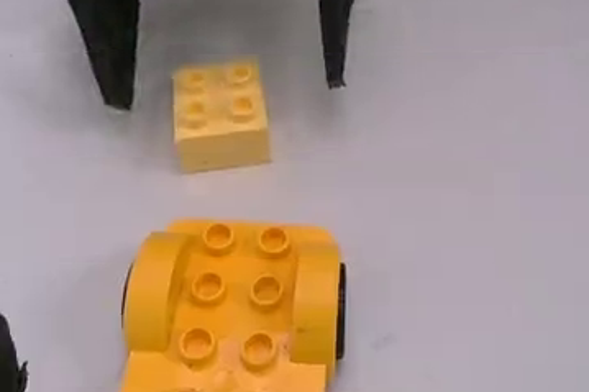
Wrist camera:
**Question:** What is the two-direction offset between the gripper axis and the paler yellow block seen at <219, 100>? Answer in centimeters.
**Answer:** 3.9 left; 2.5 down

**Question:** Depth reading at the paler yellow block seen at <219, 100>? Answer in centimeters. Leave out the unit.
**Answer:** 22.9

